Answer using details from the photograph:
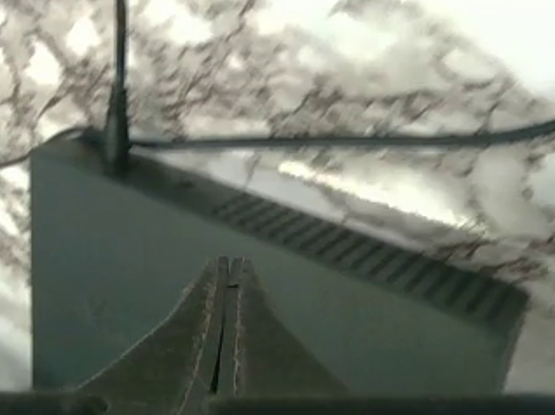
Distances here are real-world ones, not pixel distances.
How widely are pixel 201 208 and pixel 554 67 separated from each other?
0.325ft

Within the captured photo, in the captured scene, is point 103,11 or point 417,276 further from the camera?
point 103,11

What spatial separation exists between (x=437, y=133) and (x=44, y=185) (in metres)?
0.126

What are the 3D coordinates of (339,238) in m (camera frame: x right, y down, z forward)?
(0.017, 0.008, 0.190)

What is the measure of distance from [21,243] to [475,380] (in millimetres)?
195

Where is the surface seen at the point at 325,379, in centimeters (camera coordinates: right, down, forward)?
(0.6, 2.1, 8.3)

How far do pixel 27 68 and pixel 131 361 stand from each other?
189 millimetres

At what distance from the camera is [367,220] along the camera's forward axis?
0.193m

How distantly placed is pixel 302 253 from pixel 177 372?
9.5cm

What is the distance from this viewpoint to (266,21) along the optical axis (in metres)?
0.191

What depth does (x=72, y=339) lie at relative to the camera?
0.235 metres

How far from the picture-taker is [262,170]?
206 mm

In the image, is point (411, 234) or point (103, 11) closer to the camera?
point (411, 234)

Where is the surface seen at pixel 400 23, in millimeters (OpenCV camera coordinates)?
(31, -46, 171)

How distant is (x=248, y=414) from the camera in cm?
3.4

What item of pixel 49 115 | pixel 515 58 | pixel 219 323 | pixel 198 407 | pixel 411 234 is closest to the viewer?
pixel 198 407

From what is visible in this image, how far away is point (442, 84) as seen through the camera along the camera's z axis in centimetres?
17.1

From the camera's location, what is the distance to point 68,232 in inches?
8.71

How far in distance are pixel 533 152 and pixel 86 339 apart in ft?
0.503

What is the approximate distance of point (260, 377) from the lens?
84mm

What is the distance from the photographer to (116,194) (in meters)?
0.206

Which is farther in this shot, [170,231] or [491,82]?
[170,231]

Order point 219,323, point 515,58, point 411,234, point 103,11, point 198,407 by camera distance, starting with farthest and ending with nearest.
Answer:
point 103,11 > point 411,234 > point 515,58 > point 219,323 > point 198,407
